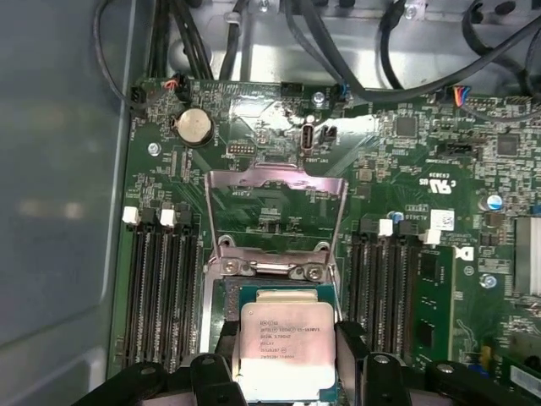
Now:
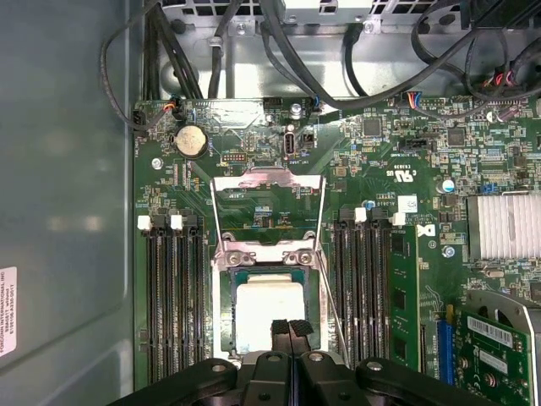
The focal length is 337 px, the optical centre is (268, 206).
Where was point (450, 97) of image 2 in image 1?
[504, 98]
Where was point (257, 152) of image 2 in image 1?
[269, 145]
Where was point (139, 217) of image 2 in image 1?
[126, 209]
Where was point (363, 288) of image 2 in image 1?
[380, 315]
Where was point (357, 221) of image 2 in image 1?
[380, 235]
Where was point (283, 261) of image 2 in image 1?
[288, 275]
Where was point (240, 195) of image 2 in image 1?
[245, 193]
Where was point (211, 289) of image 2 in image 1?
[202, 299]
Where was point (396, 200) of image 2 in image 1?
[429, 215]
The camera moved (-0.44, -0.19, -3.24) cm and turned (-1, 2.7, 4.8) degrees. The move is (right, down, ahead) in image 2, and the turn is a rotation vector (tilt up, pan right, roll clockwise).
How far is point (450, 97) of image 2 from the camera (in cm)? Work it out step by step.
In image 1: (504, 98)
Lens distortion: small
With the camera's turn undone = (504, 98) rotated by (1, -2.7, -4.8) degrees = (473, 77)
Disparity in x = 473 - 450 = 23 px
Pixels from centre = 473 - 268 = 205 px
Depth = (focal length * move right - pixels from centre * move ahead) / disparity = (337 * (-0.44) - 205 * (-3.24)) / 23 = (-148.28 - (-664.2)) / 23 = 515.92 / 23 = 22.4 cm
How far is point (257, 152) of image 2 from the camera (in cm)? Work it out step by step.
In image 1: (269, 145)
Lens distortion: small
With the camera's turn undone = (269, 145) rotated by (1, -2.7, -4.8) degrees = (248, 140)
Disparity in y = 140 - 152 = -12 px
Pixels from centre = 140 - 206 = -66 px
Depth = (focal length * move down - pixels from centre * move ahead) / disparity = (337 * (-0.19) - (-66) * (-3.24)) / (-12) = (-64.03 - 213.84) / (-12) = -277.87 / (-12) = 23.2 cm
